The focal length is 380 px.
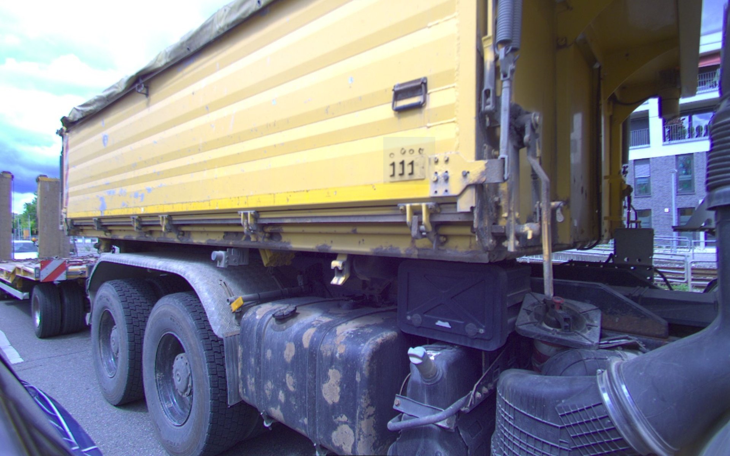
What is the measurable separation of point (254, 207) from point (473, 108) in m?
0.98

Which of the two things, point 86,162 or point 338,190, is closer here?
point 338,190

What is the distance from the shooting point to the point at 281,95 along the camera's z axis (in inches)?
59.3

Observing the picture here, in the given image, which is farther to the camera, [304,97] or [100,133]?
[100,133]

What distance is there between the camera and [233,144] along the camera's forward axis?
1.64 meters

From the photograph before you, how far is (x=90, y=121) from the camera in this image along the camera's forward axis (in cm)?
341

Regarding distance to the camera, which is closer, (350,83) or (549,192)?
(549,192)

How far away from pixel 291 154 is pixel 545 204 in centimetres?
127

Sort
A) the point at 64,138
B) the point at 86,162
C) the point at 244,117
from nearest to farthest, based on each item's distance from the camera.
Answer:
the point at 244,117, the point at 86,162, the point at 64,138

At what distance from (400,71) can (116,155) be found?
2.73 meters

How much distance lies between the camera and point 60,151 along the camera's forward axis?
4212 mm

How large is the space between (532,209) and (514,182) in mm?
95

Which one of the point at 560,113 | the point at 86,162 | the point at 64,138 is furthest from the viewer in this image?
the point at 64,138

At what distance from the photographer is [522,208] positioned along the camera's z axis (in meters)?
1.01

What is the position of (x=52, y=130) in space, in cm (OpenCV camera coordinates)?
(-336, -102, 415)

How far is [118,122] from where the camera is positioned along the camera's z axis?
2.96 m

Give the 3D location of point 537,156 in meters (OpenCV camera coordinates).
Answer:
(0.60, -0.23, 1.28)

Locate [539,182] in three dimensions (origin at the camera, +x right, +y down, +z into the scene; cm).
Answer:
(59, -14, 125)

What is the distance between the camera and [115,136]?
2.96 meters

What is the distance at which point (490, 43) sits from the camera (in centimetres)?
106

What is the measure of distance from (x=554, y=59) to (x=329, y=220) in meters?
0.96

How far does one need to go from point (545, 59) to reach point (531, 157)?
0.31 metres

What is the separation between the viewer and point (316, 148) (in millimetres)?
1872
